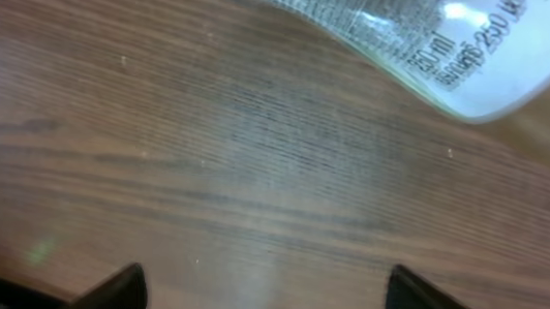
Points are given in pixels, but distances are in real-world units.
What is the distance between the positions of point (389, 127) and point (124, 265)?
205 mm

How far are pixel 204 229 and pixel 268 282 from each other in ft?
0.178

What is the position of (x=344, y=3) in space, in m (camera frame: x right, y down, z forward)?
(0.024, -0.051, 0.115)

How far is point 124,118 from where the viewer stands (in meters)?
0.163

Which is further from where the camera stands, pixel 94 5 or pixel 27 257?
pixel 27 257

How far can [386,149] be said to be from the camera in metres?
0.143

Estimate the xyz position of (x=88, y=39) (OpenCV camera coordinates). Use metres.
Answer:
(-0.081, -0.050, 0.143)

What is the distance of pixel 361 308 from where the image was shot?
0.671 ft

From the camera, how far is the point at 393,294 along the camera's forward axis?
90mm

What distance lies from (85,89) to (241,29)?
0.085 m

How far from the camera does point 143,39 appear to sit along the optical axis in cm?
13.8

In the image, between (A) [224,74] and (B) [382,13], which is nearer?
(B) [382,13]

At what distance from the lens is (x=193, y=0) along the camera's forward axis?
4.93 inches

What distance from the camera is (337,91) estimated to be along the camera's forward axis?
133mm

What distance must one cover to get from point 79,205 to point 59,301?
145mm

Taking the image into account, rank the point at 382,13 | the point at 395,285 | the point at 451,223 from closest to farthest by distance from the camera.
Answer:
1. the point at 395,285
2. the point at 382,13
3. the point at 451,223

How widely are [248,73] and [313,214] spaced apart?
0.078m

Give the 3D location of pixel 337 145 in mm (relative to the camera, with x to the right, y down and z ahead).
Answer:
(27, -4, 146)

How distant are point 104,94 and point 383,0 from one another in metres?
0.127

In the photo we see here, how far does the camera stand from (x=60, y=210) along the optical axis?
0.216 m

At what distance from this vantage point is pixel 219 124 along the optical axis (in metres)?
0.153

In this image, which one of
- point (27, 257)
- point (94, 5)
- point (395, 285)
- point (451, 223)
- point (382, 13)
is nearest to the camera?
point (395, 285)
